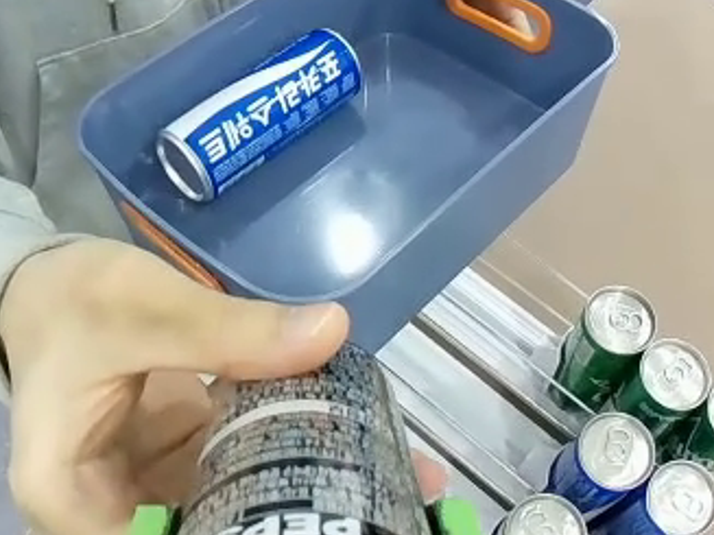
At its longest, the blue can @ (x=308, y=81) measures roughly 14.0 cm.
